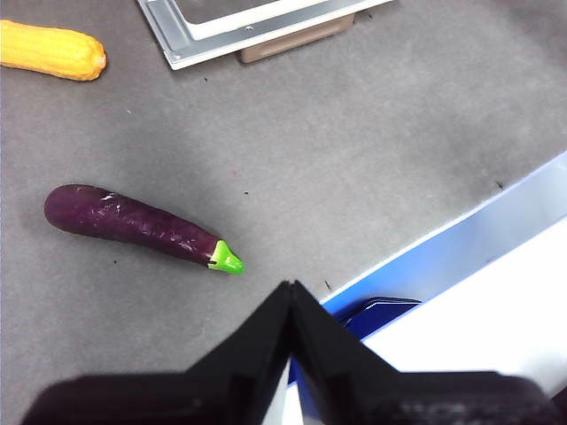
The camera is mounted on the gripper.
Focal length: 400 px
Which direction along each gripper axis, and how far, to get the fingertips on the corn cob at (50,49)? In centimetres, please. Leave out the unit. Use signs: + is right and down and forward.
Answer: (-22, -8, 30)
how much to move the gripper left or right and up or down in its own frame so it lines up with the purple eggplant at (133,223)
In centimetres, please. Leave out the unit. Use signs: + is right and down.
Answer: (-13, 5)
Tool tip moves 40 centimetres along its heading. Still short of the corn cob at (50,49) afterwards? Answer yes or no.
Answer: No
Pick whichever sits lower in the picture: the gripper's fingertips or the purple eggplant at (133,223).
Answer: The gripper's fingertips
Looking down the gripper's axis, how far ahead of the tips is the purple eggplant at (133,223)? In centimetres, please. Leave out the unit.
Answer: 19
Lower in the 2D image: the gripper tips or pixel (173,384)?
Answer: Pixel (173,384)
